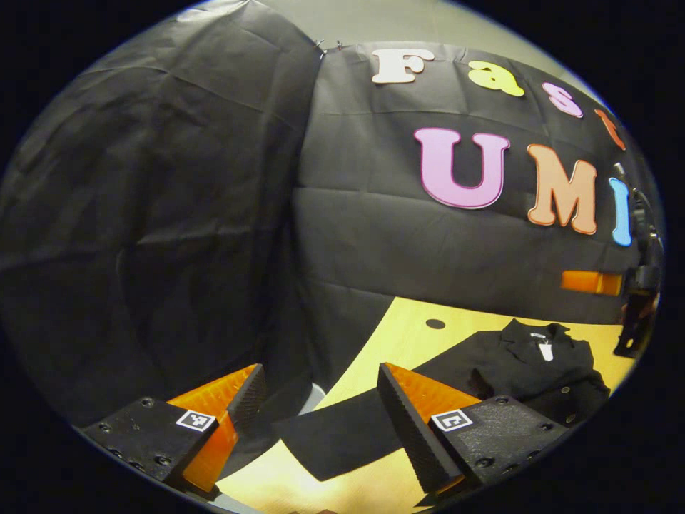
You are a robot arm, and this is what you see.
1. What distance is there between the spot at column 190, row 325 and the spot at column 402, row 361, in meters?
About 0.438 m.
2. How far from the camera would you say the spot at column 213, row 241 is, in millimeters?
About 429 mm.
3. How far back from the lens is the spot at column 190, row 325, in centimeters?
About 39.0 cm.
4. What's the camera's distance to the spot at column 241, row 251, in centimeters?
About 51.8 cm.
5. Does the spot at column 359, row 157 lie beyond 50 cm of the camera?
Yes.
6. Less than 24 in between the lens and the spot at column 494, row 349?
Yes.
